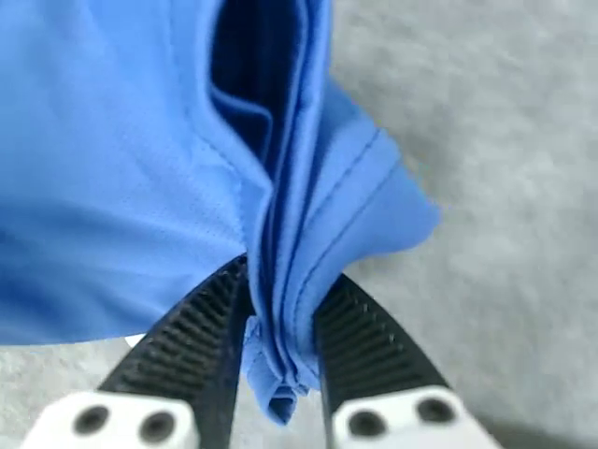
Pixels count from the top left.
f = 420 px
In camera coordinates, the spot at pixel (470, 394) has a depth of 23 cm.
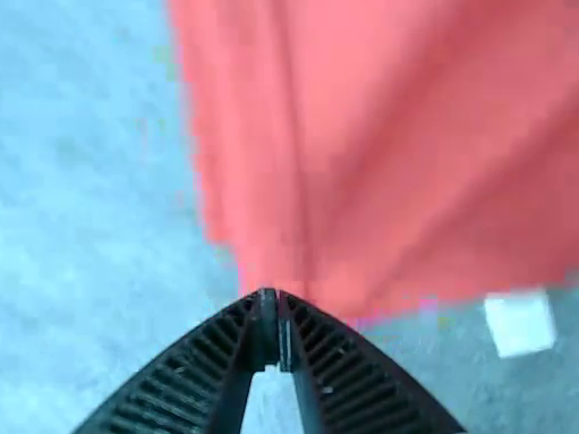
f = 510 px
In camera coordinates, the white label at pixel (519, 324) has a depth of 16 cm.
